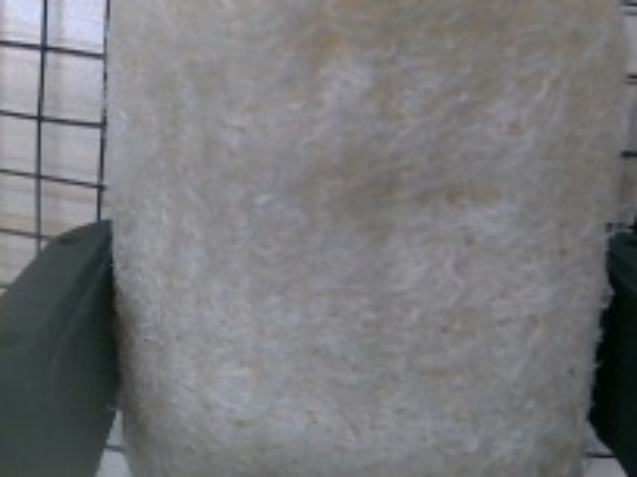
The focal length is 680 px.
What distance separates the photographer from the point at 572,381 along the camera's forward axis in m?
0.072

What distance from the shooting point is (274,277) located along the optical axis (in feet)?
0.209

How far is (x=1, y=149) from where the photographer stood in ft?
0.454

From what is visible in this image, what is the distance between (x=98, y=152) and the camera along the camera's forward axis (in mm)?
136

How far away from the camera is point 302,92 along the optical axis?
0.189 ft

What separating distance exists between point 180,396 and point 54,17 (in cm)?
9.2

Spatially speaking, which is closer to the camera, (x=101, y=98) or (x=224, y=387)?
(x=224, y=387)

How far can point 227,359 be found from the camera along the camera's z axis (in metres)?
0.068

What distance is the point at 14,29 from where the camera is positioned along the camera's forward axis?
13.2 cm

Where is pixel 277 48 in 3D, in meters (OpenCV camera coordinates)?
(-0.003, -0.016, 0.057)

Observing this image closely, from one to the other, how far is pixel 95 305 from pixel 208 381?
18 mm

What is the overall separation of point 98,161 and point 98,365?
2.66 inches

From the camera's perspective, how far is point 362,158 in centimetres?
6.0

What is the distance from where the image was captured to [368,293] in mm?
64

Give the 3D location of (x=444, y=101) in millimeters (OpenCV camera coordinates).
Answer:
(11, -12, 59)

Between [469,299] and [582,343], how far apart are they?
16 millimetres

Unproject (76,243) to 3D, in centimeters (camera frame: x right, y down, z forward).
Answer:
(-3.1, 0.1, 8.7)

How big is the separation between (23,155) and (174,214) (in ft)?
0.286

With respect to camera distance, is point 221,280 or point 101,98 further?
point 101,98
